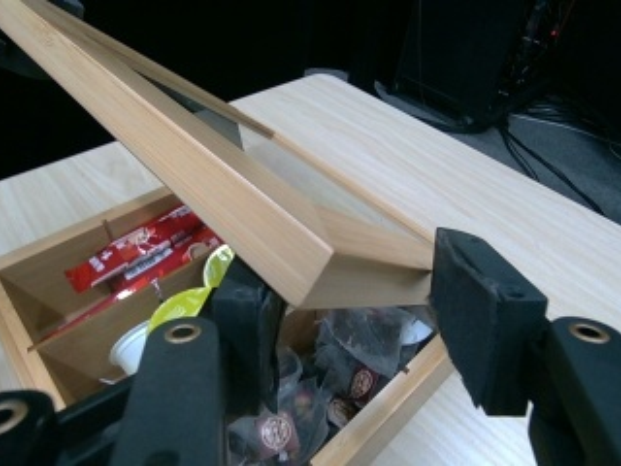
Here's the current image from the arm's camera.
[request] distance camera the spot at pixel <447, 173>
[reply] Approx. 47.9 centimeters.
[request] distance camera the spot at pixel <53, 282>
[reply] Approx. 28.6 centimeters.
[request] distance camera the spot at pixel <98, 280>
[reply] Approx. 25.5 centimeters.
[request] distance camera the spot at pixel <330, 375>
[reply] Approx. 25.0 centimeters.
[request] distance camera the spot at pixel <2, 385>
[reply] Approx. 28.2 centimeters.
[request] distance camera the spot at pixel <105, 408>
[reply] Approx. 6.3 centimeters.
